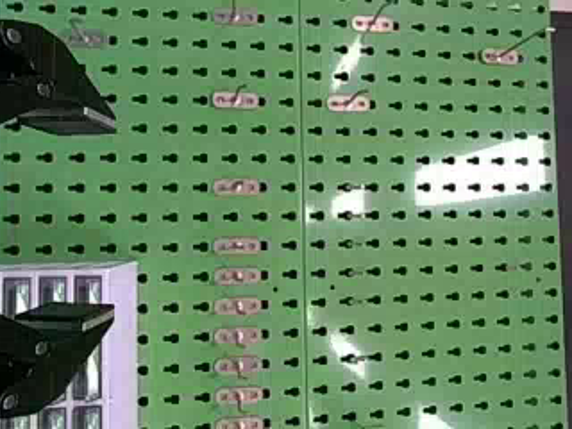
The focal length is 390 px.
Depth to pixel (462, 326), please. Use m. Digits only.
0.700
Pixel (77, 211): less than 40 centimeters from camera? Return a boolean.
False
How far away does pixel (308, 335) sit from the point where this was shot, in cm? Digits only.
65.9
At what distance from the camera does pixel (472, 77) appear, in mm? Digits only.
727
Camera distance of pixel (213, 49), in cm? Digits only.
66.1
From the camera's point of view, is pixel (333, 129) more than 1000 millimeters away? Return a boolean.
False
